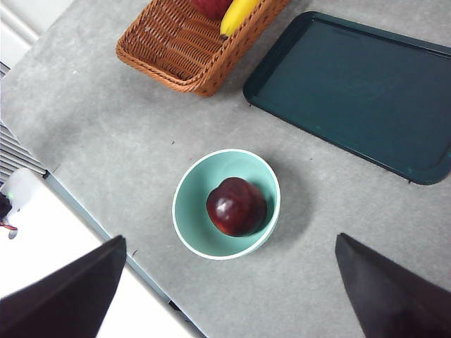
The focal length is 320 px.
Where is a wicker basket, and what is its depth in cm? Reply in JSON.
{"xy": [176, 56], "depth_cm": 51.5}
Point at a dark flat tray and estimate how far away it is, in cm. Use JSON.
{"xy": [360, 84], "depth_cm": 38.7}
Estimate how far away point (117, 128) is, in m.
0.506
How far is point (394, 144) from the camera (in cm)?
34.4
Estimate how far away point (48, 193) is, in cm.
50.1
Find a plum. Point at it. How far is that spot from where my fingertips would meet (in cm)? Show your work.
Where the fingertips would meet: at (233, 244), depth: about 12.3 cm
Plum: at (237, 207), depth: about 32.0 cm
Ahead = object depth - fingertip depth = 32.0 - 12.3 = 19.7 cm
Right of the fingertips: about 0.5 cm
Down from the fingertips: about 1.0 cm
Total distance = sqrt(ahead^2 + right^2 + down^2) = sqrt(19.7^2 + 0.5^2 + 1.0^2) = 19.7 cm
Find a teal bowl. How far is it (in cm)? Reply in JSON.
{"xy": [188, 220], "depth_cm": 36.7}
